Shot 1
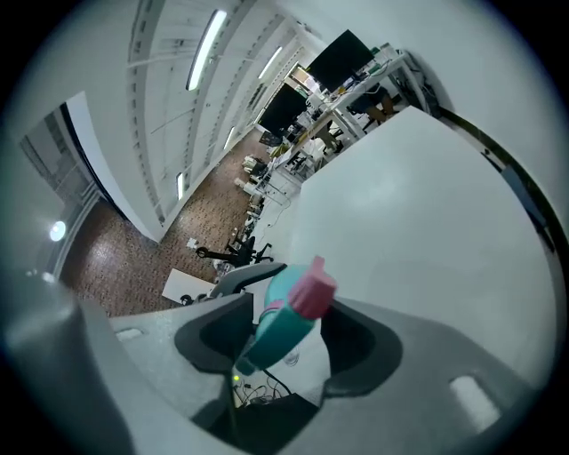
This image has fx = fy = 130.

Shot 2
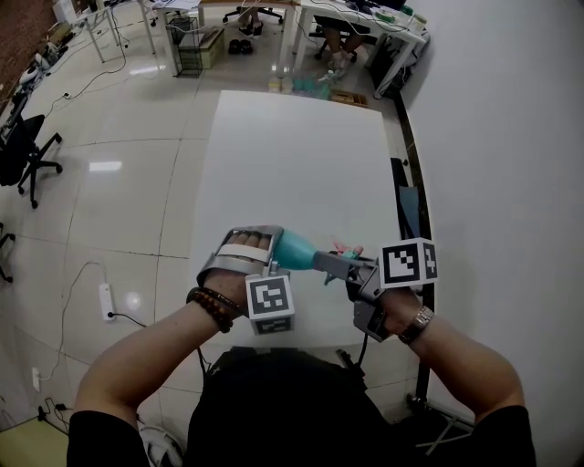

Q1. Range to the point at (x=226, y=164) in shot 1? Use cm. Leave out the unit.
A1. 539

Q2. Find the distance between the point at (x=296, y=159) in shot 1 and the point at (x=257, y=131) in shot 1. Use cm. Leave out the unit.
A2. 369

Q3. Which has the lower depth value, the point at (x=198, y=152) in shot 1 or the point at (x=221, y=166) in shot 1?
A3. point at (x=198, y=152) in shot 1

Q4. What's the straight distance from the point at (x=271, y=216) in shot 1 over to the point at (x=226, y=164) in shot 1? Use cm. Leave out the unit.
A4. 400

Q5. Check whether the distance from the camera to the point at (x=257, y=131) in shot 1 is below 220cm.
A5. No.

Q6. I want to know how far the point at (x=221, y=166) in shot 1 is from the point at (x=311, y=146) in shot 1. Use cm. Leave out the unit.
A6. 401

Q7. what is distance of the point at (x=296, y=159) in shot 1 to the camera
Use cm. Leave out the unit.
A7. 302

